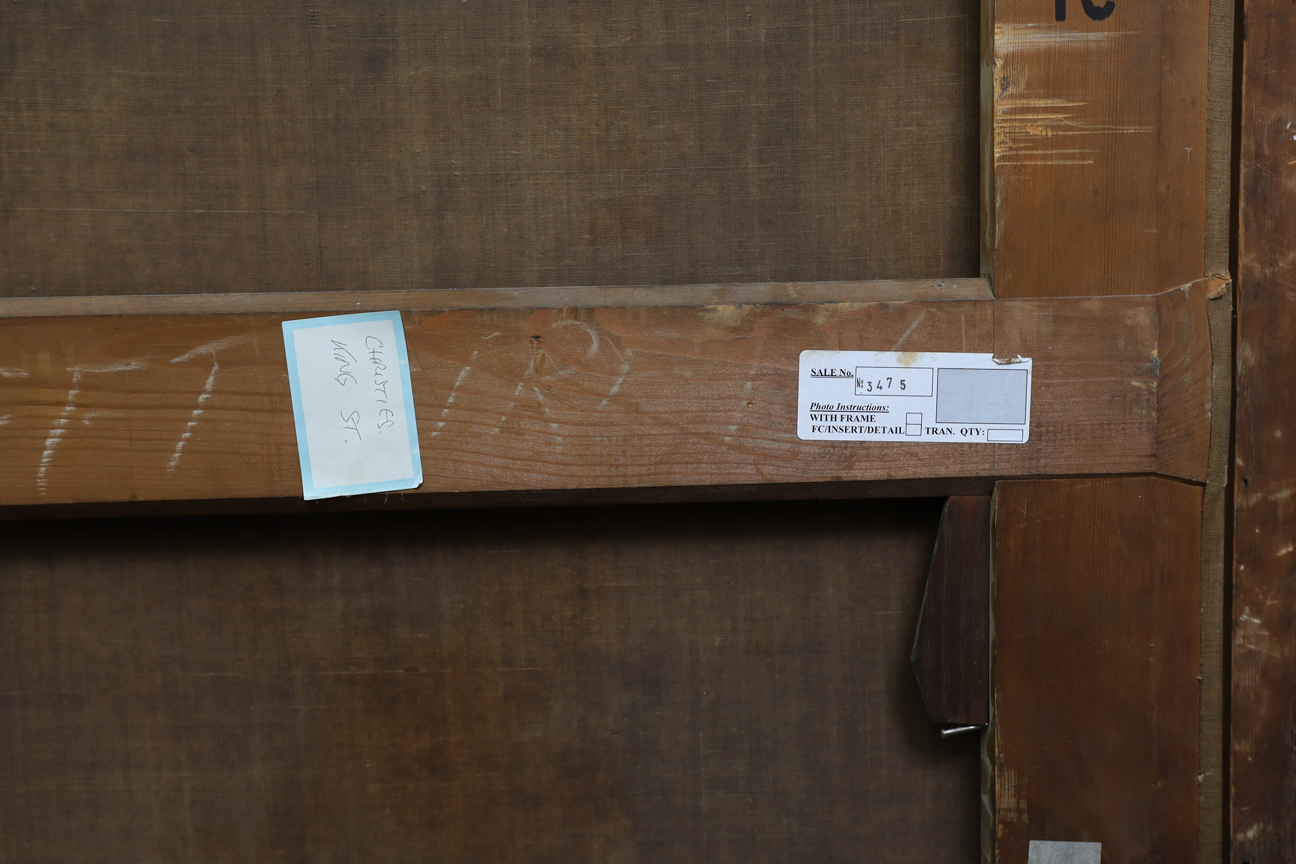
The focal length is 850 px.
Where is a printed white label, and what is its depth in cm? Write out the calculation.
Position in the image: (911, 398)
Opposite edges: (797, 395), (1028, 400)
Apparent span = sqrt((1028 - 797)^2 + (400 - 395)^2) = 231 px
Actual span ≈ 8.9 cm
Depth = focal length * actual span / apparent span = 850 * 8.9 / 231 = 32.7 cm
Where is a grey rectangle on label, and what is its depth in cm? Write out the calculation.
Position in the image: (981, 395)
Opposite edges: (936, 397), (1025, 395)
Apparent span = sqrt((1025 - 936)^2 + (397 - 395)^2) = 89 px
Actual span ≈ 3.5 cm
Depth = focal length * actual span / apparent span = 850 * 3.5 / 89 = 33.4 cm
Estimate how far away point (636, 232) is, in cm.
35.8
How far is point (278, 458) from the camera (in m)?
0.327
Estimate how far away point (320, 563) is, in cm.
36.6
